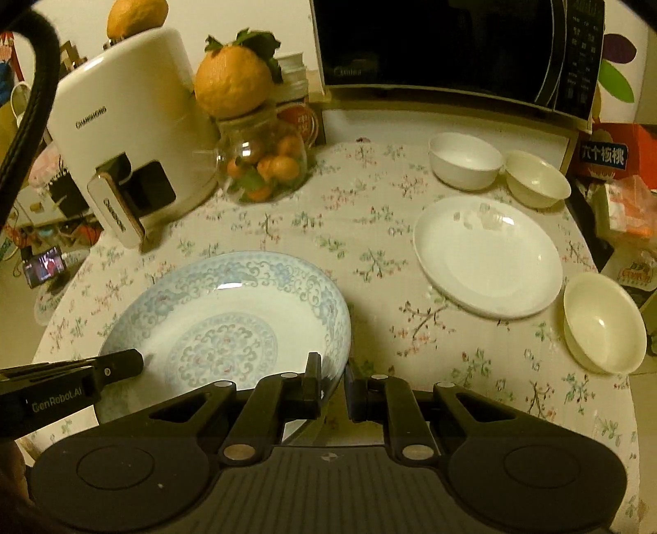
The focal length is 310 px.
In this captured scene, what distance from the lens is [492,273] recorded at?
30.3cm

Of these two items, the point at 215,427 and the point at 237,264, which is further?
the point at 237,264

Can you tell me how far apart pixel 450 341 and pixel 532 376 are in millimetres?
90

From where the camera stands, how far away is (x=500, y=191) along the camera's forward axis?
0.40 metres

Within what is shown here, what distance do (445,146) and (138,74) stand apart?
453mm

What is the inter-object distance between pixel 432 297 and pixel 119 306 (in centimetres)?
38.6

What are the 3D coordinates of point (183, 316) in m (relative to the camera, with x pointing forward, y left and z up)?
(0.206, 0.109, -0.020)

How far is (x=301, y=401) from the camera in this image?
90 millimetres

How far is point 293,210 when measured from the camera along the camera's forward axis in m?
0.39

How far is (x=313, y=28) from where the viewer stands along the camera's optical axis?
12.64 inches

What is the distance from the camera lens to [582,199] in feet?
1.70

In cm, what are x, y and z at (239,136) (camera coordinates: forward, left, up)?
(35.6, 12.1, 20.2)

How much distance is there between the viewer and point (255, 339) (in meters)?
0.19

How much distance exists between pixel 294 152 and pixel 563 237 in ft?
1.31

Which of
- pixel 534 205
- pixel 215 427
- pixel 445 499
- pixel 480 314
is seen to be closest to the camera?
pixel 445 499

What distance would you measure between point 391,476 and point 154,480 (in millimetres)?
44

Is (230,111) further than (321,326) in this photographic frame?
Yes

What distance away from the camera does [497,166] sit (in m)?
0.37

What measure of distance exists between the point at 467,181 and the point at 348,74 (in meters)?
0.24

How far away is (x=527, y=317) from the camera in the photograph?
26.7cm

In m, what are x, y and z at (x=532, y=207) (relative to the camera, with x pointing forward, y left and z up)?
(0.367, -0.297, 0.120)

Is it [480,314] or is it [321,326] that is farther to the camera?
[480,314]

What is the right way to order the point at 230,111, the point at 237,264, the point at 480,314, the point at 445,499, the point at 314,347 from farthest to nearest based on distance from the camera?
the point at 230,111
the point at 480,314
the point at 237,264
the point at 314,347
the point at 445,499
